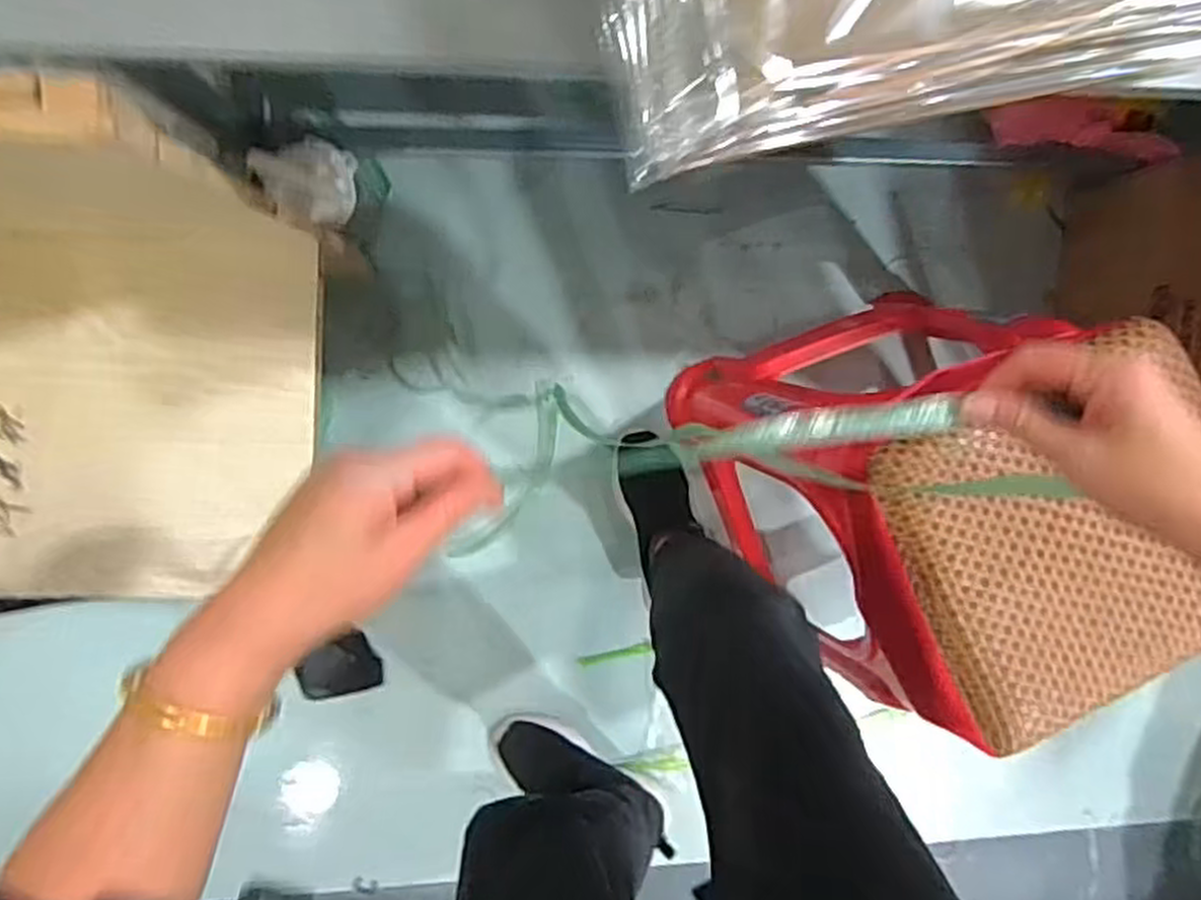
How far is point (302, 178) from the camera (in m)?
0.826
